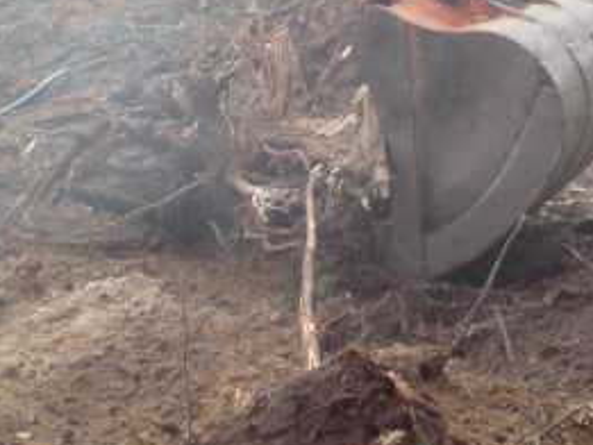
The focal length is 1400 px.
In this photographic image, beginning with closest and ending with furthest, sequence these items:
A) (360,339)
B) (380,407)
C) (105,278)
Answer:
1. (380,407)
2. (360,339)
3. (105,278)

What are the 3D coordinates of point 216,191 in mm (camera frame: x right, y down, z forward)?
(-324, -128, 5809)

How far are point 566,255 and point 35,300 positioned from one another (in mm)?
1975

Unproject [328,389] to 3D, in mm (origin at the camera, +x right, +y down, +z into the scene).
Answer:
(75, 383, 3269)

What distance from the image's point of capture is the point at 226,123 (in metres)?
5.87

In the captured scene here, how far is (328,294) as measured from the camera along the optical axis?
512cm

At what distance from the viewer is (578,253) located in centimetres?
504

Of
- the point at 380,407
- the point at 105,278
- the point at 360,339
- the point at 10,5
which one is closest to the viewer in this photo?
the point at 380,407

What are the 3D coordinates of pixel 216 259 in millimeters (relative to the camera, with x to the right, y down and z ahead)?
(-319, 149, 5755)

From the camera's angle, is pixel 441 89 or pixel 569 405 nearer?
pixel 569 405

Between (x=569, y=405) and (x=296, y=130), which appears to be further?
(x=296, y=130)

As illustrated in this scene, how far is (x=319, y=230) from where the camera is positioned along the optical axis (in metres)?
5.33

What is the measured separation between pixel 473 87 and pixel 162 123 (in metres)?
1.90

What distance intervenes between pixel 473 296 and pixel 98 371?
4.15 feet

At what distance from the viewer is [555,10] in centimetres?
480

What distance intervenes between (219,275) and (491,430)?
6.83ft

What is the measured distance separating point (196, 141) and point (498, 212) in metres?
1.73

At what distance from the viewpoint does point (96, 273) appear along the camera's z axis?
18.4 ft

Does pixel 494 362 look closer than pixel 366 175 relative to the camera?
Yes

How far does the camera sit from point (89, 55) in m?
10.3

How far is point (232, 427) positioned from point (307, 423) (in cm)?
24

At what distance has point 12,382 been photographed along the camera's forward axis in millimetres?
4444

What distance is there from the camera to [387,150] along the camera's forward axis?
15.9ft
